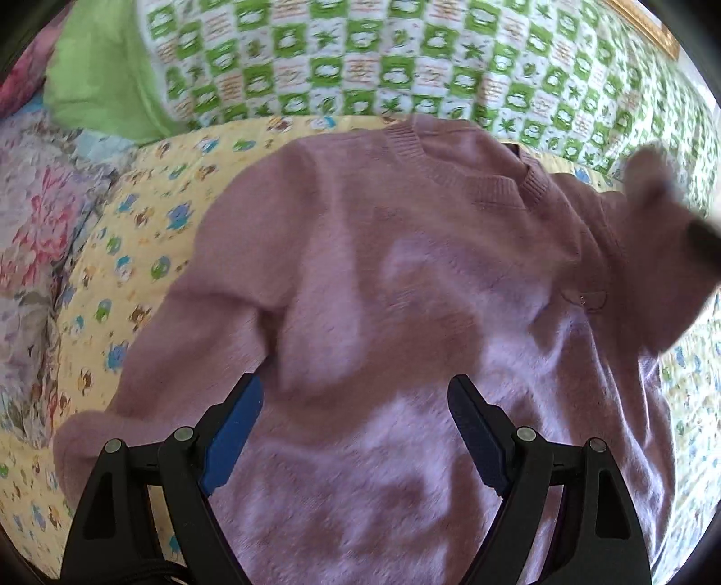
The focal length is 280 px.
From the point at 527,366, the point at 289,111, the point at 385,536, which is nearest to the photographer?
the point at 385,536

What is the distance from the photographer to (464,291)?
20.8 centimetres

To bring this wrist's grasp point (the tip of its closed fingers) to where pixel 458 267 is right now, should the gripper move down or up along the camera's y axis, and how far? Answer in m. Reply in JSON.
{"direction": "up", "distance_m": 0.064}

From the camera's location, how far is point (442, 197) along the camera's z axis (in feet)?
0.796

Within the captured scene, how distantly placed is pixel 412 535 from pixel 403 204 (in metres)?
0.271

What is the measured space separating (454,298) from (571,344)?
128 mm

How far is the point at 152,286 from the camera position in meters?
0.251

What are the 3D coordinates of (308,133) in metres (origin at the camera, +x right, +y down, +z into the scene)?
(-0.058, -0.211, 0.296)

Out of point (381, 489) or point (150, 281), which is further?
point (150, 281)

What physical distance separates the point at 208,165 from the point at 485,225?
1.100ft

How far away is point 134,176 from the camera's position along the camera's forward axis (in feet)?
0.976

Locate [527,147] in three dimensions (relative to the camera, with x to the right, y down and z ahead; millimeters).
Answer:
(245, -221, 291)

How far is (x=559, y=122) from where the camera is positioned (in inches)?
10.08

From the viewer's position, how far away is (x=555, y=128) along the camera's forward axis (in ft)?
0.876

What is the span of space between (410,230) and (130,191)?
411mm

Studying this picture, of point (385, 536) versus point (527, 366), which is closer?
point (385, 536)

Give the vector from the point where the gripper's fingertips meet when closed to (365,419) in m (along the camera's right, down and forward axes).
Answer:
(0.007, 0.042, 0.042)

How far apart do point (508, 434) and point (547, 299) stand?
0.634ft

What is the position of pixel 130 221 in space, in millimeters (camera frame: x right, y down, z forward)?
(-308, -112, 278)

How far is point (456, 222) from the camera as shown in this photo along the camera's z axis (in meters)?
0.231

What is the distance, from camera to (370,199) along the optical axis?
0.238 meters

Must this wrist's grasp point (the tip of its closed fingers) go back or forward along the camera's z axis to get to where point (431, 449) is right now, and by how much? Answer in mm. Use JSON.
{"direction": "forward", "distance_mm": 34}

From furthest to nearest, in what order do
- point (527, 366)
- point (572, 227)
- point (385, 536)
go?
point (572, 227) → point (527, 366) → point (385, 536)

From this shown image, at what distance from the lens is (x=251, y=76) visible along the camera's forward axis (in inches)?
9.91

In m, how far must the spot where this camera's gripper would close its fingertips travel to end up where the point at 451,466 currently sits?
0.109

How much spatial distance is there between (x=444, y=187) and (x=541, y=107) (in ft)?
0.765

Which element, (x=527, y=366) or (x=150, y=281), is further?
(x=150, y=281)
